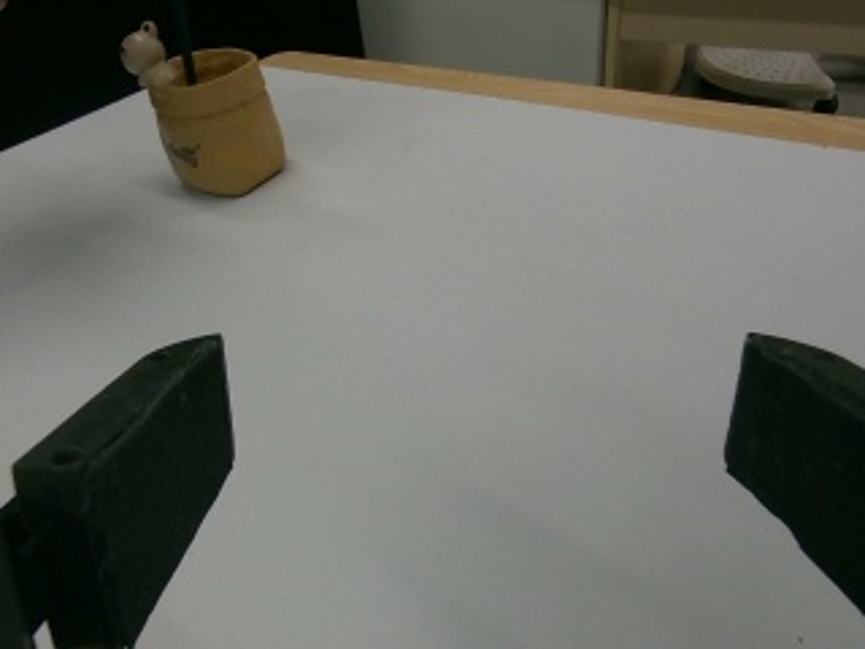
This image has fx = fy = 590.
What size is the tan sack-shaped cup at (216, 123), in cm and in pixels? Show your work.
Actual span ≈ 10.1 cm
Edge pixels: (195, 57), (240, 193)
Apparent span = √((240 - 195)² + (193 - 57)²) = 143 px
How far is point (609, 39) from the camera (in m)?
1.384
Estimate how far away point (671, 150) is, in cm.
36.8
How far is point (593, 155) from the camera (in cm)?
37.5
